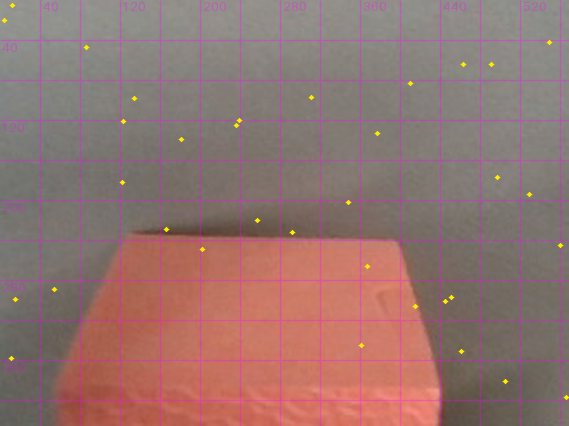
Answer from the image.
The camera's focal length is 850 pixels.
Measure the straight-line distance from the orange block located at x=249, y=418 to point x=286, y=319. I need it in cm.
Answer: 2.4
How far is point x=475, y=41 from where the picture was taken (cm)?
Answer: 17.2
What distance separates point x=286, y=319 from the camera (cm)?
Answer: 14.8
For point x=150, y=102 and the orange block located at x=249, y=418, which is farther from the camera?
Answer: point x=150, y=102
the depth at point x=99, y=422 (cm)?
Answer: 12.8
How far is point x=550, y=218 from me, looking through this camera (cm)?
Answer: 18.4
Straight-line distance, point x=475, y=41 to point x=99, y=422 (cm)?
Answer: 10.3
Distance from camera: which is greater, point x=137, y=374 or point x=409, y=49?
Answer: point x=409, y=49
